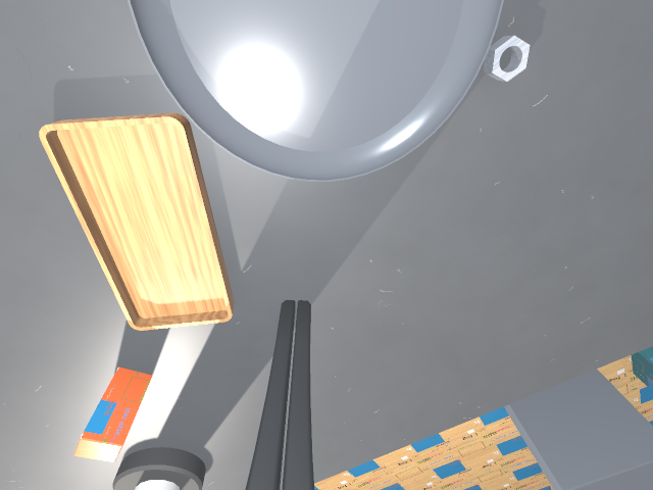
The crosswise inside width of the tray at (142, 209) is 0.069 m.
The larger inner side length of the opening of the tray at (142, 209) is 0.141 m.
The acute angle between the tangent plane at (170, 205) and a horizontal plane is 0°.
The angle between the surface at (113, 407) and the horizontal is 90°.
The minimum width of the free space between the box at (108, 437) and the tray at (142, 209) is 0.062 m.
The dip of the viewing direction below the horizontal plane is 59°.
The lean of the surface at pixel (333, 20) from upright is 90°.
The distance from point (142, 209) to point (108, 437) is 0.168 m.
